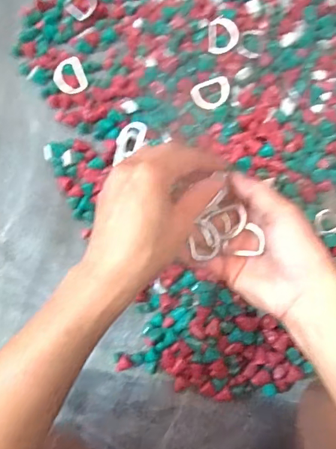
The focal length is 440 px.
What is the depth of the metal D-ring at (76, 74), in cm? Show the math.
Edges: (63, 59), (76, 94)
Physical span: about 3.9 cm
Span in pixels = sqrt((76 - 63)^2 + (94 - 59)^2) = 37 px
Depth = focal length * physical span / span in pixels = 440 * 3.9 / 37 = 46.4 cm
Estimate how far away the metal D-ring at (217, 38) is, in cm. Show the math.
Edges: (221, 16), (221, 54)
Physical span: about 3.8 cm
Span in pixels = 54 - 16 = 38 px
Depth = focal length * physical span / span in pixels = 440 * 3.8 / 38 = 44.0 cm
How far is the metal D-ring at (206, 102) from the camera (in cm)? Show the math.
Edges: (190, 92), (229, 92)
Physical span: about 3.9 cm
Span in pixels = 229 - 190 = 39 px
Depth = focal length * physical span / span in pixels = 440 * 3.9 / 39 = 44.0 cm
